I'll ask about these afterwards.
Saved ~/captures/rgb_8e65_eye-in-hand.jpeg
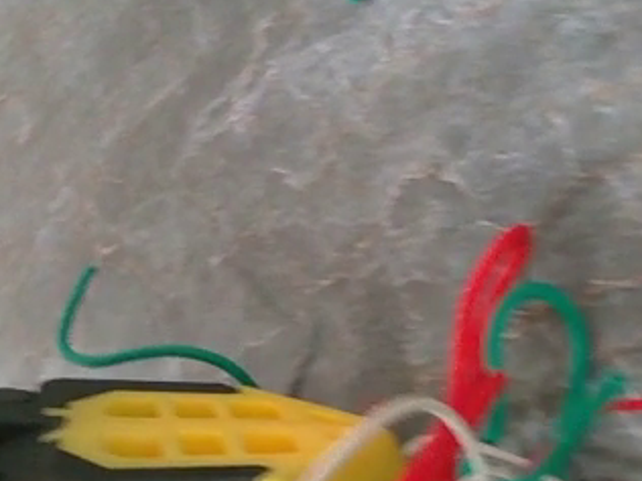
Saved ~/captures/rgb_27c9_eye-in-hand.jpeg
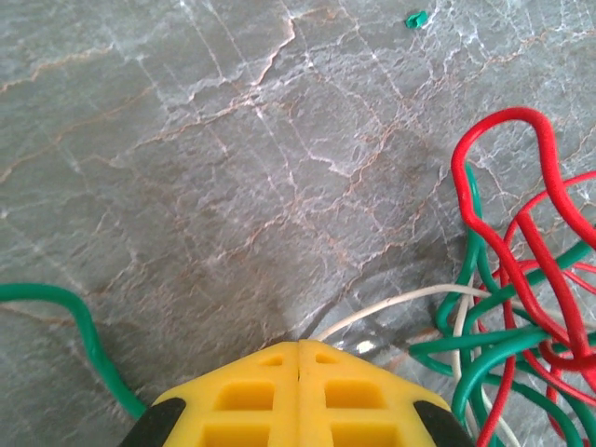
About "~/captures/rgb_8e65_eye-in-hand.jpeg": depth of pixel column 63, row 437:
0.143 m
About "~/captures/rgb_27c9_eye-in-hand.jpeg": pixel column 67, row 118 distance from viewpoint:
0.076 m
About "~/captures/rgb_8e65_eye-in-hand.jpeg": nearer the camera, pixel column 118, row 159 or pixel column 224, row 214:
pixel column 224, row 214
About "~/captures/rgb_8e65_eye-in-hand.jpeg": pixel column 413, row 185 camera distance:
0.167 m
